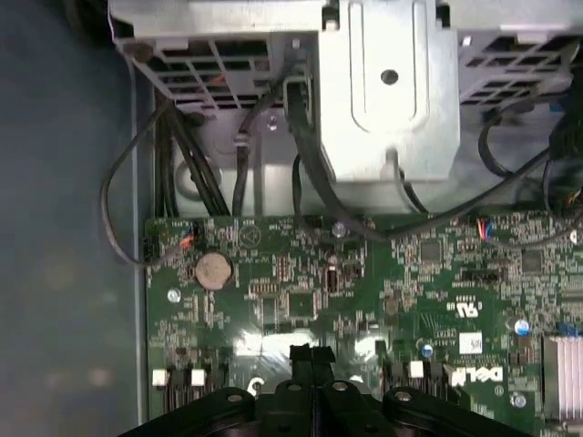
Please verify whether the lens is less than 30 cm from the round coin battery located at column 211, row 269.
yes
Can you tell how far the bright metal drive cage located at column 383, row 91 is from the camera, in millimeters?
124 mm
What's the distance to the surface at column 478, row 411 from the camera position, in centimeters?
20.7 cm
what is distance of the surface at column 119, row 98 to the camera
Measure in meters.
0.185 m
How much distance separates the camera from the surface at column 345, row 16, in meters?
0.125 m
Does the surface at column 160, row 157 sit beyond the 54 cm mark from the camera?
no
